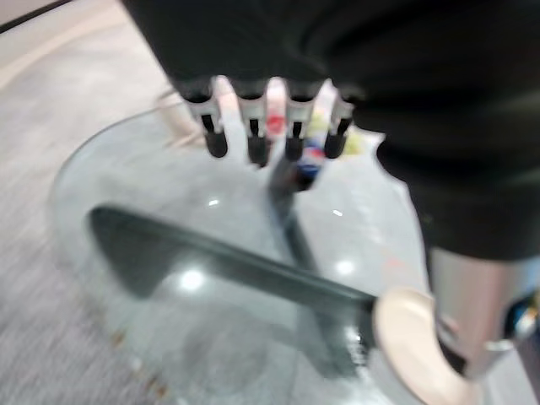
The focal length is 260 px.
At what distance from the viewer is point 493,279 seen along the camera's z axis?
7.0 centimetres

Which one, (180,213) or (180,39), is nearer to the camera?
(180,39)

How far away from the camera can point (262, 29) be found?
0.262 feet

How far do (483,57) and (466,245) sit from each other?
1.63 inches

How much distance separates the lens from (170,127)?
53.6 cm

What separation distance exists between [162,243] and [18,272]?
51.0cm

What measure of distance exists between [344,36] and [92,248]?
1.469 ft

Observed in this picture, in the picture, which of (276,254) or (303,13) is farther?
(276,254)

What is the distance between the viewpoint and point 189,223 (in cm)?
46.9

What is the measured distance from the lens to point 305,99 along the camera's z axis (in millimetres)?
140

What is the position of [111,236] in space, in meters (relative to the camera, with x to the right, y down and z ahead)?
(-0.258, 0.030, 0.413)

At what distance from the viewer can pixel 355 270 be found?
524 mm

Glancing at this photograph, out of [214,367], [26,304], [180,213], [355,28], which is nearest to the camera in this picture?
[355,28]

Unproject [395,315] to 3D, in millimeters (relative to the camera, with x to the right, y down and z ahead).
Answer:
(210, 174, 469)

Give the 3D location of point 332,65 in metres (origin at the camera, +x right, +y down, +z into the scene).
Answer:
(0.012, -0.033, 0.057)

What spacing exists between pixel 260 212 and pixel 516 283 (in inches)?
18.62

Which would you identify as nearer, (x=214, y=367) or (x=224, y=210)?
(x=214, y=367)

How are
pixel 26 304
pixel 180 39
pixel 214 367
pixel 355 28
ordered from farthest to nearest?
pixel 26 304 > pixel 214 367 > pixel 180 39 > pixel 355 28

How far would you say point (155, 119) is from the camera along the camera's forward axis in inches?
21.62

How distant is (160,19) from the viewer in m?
0.084

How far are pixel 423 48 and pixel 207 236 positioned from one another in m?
0.438

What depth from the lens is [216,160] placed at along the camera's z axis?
0.567m

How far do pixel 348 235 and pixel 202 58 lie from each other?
0.520m
